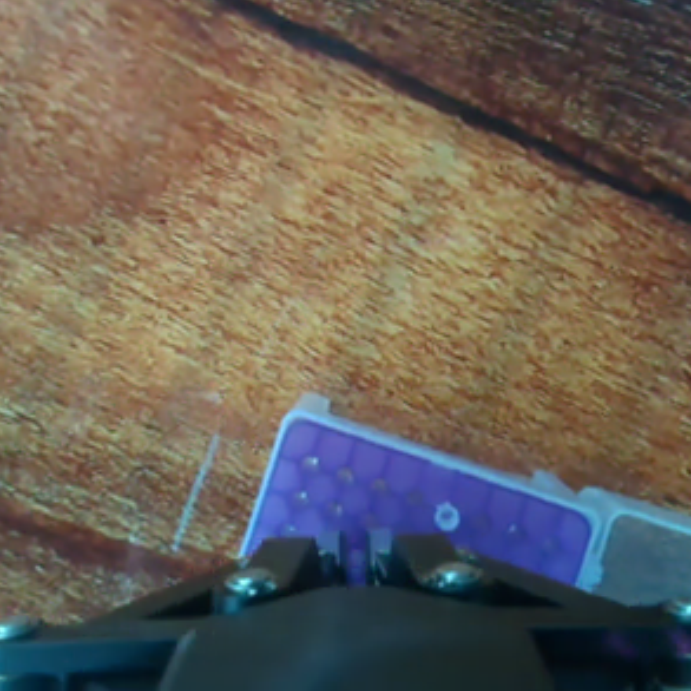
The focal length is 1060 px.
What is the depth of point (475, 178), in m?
0.308
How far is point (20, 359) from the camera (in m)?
0.307
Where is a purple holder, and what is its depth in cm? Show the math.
Pixel: (352, 482)
Endpoints: (267, 470), (585, 561)
Span in the image = √((585 − 267)² + (561 − 470)²) = 331 px
Physical span ≈ 8.1 cm
Depth = focal length × physical span / span in the image = 1060 × 8.1 / 331 = 25.9 cm
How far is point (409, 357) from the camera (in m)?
0.308
